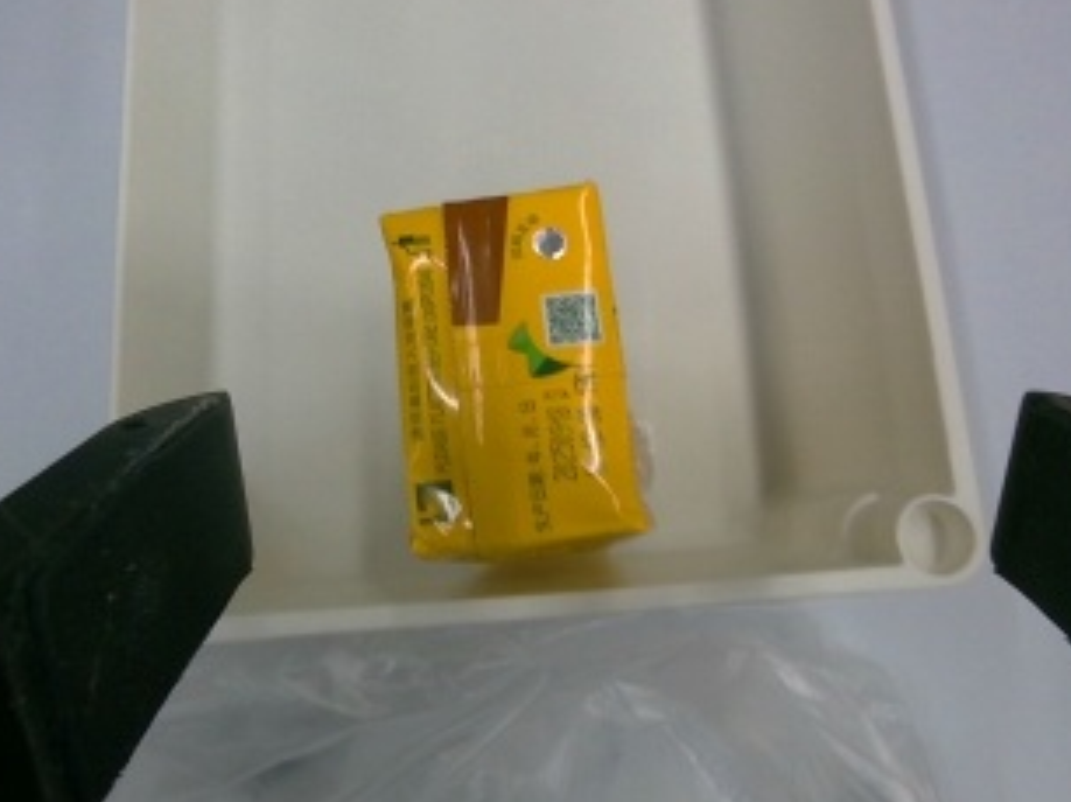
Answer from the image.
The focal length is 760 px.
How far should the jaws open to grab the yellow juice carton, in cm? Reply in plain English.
The yellow juice carton is approximately 3.8 cm in width.
